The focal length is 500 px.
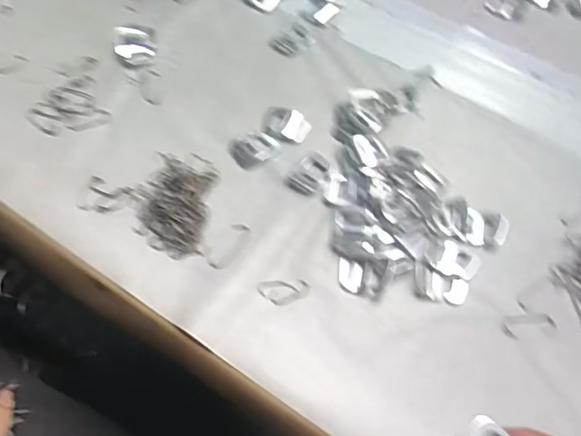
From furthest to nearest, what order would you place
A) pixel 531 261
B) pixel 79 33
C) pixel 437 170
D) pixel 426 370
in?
1. pixel 79 33
2. pixel 437 170
3. pixel 531 261
4. pixel 426 370

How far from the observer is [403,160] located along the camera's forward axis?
1.623 feet

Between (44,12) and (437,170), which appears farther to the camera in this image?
(44,12)

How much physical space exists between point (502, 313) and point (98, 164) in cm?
39.8

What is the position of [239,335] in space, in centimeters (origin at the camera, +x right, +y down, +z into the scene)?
(-4.2, 9.7, 41.4)

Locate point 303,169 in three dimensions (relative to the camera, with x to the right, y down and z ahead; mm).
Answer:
(13, -48, 492)

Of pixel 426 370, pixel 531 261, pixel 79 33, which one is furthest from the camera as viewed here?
pixel 79 33

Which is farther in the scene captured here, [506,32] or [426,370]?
[506,32]

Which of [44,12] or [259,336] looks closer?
[259,336]

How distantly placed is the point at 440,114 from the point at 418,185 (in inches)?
3.97

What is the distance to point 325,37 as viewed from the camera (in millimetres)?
585

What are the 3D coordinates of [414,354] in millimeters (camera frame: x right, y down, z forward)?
(102, 113, 413)

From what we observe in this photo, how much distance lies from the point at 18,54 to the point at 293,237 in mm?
384

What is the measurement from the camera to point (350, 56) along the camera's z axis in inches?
22.41

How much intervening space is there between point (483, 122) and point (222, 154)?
0.276 meters

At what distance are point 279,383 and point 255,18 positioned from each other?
1.380 feet

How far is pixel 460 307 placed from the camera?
0.432 meters

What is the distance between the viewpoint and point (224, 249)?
0.450m

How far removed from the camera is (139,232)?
18.06 inches

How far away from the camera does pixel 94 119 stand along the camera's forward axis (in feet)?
1.710

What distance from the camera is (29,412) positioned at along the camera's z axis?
542 millimetres

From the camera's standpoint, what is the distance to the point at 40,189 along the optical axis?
18.78 inches

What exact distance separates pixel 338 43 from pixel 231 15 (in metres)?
0.133
